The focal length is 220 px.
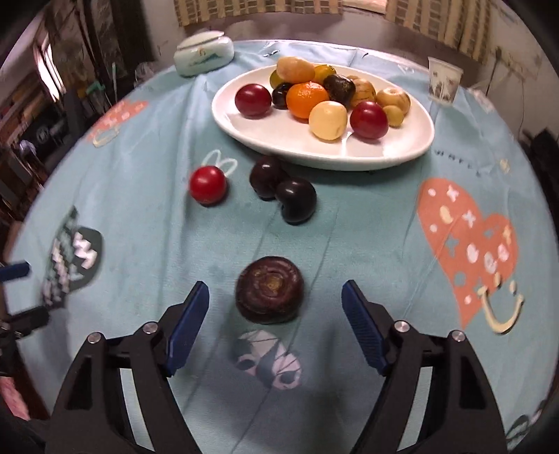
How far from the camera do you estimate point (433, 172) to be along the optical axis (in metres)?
0.172

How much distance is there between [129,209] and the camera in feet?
0.583

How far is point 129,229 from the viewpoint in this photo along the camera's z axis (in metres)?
0.166

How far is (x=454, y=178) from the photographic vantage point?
16.7cm

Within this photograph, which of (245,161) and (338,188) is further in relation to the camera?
(245,161)

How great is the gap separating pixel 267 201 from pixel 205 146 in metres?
0.100

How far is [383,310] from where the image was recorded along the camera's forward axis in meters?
0.080

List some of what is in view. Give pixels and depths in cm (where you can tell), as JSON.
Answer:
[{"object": "flat dark brown ridged fruit", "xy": [269, 294], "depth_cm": 11.6}, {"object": "small patterned cup", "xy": [444, 80]}, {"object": "white oval plate", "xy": [384, 153]}, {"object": "pale green lidded ceramic jar", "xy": [204, 52], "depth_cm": 30.0}, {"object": "red fruit", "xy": [208, 184], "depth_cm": 15.9}]

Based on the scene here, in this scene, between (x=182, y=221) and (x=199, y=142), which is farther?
(x=199, y=142)

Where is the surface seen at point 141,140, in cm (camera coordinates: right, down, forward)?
(-18.6, -12.1, 23.5)

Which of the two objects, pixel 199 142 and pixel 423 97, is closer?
pixel 199 142

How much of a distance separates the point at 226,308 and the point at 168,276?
0.051 m

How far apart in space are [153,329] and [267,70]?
333 millimetres

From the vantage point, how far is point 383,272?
0.436 feet

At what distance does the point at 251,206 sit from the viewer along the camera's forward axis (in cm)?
16.9

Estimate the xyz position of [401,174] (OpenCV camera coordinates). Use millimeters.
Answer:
(116, -50, 172)

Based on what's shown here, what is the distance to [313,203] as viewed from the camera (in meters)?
0.148

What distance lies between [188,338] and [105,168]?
0.900 feet
